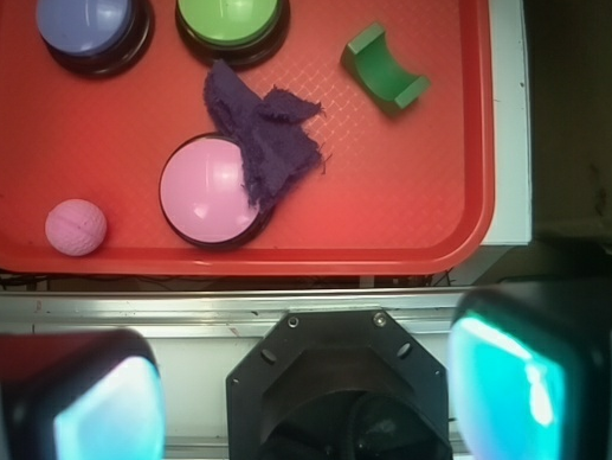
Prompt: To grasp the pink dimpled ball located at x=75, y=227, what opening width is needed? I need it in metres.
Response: 0.041 m

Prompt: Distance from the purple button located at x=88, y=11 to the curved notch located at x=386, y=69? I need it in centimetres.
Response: 21.6 cm

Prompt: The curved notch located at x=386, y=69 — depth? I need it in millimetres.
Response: 288 mm

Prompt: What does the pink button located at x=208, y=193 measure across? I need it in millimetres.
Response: 59 mm

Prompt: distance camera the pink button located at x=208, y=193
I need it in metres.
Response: 0.257 m

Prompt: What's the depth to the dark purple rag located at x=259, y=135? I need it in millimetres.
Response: 257 mm

